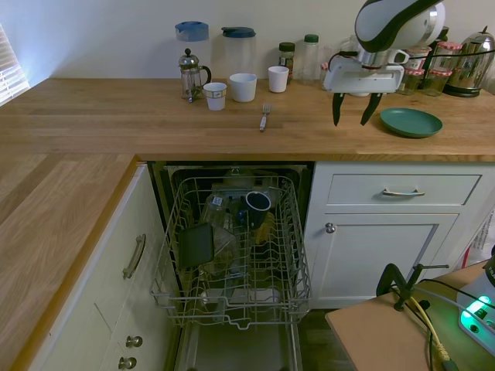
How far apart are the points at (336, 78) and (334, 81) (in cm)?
0.9
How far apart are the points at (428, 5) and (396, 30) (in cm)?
6.4
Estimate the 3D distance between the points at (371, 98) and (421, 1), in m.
0.331
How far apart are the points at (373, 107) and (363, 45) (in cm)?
25.2
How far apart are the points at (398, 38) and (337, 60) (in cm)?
17.1
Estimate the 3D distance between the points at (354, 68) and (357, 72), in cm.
1.6
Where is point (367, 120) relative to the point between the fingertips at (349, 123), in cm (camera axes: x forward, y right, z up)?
-0.9, 4.6, 0.7
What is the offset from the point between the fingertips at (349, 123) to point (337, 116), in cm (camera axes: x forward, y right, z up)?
-3.4, -4.5, 1.2
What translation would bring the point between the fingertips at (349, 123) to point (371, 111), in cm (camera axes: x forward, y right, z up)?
-2.4, 5.1, 2.7
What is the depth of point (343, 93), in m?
0.780
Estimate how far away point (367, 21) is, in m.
0.570
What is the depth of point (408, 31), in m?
0.571
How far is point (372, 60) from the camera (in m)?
0.707
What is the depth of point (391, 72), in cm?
76.1
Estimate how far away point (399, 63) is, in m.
0.740
